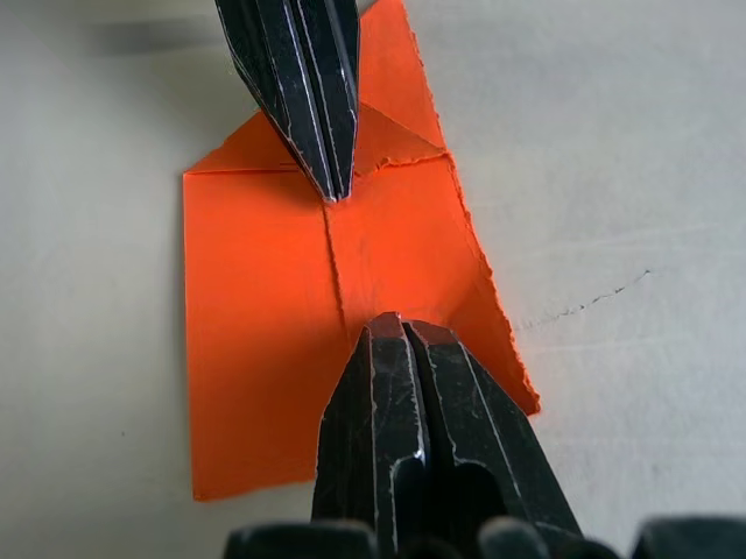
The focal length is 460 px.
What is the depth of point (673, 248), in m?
0.124
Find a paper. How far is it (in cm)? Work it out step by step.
Position in the image: (288, 270)
Edge pixels: (185, 288), (463, 204)
Span in pixels = √((463 - 185)² + (288 - 204)²) = 290 px
Real span ≈ 7.3 cm
Distance from the camera = focal length × real span / span in pixels = 460 × 7.3 / 290 = 11.6 cm
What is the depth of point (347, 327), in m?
0.105
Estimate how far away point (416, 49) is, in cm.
14.5
